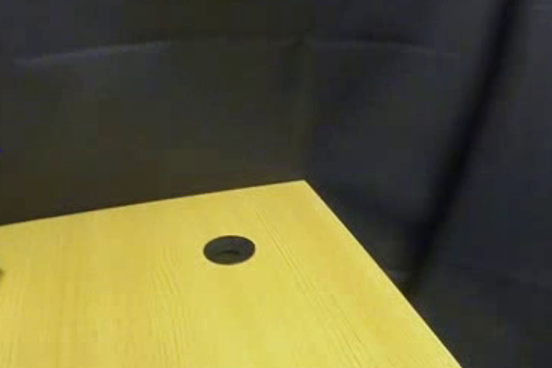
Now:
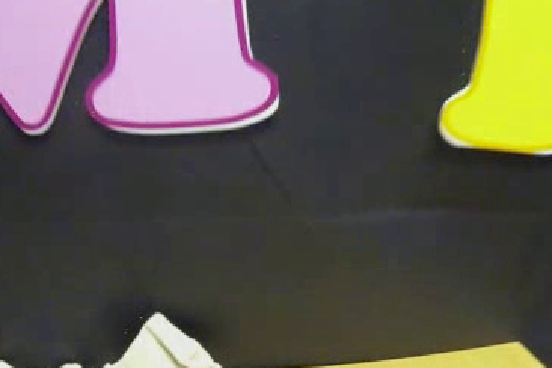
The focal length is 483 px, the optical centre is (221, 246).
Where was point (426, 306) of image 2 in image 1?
[169, 141]
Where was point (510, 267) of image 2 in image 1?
[257, 98]
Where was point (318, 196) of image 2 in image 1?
[25, 45]
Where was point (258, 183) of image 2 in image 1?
out of view
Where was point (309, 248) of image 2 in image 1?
[29, 92]
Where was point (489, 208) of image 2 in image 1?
[212, 39]
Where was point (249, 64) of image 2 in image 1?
out of view
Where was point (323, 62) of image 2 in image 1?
out of view
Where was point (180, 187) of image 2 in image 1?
out of view
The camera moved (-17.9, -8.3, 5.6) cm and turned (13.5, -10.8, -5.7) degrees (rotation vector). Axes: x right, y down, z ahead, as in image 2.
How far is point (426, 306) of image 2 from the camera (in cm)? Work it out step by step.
In image 1: (169, 141)
Lens distortion: too large to triangulate
Depth: about 50.6 cm
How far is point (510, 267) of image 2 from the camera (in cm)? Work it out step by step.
In image 1: (257, 98)
Lens distortion: too large to triangulate
Depth: about 49.0 cm
